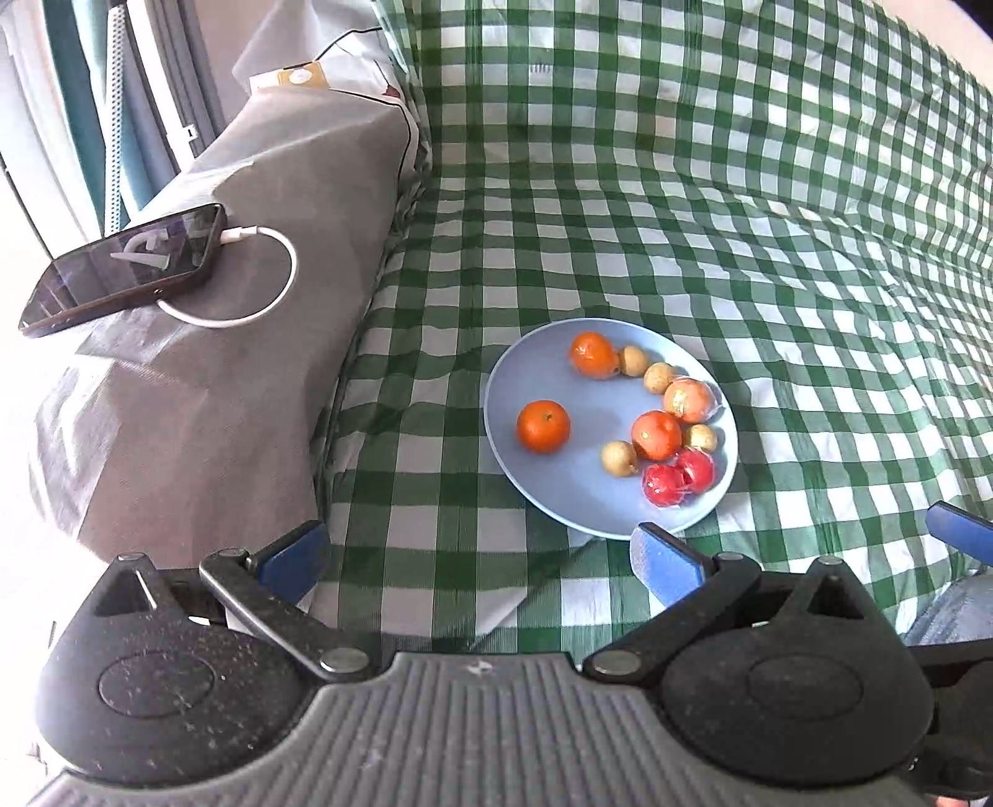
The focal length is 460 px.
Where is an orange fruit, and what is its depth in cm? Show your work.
Location: (543, 424)
Opposite edges: (516, 427), (570, 427)
Apparent size = 570 − 516 = 54 px
Actual size ≈ 3.8 cm
Depth = focal length × actual size ÷ apparent size = 460 × 3.8 ÷ 54 = 32.4 cm
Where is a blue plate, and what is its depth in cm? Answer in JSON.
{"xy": [566, 483], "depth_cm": 31.7}
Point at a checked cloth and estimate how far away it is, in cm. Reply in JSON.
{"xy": [763, 183], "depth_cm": 55.5}
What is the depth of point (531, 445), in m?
0.320
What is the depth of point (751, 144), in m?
0.521
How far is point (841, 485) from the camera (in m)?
0.313
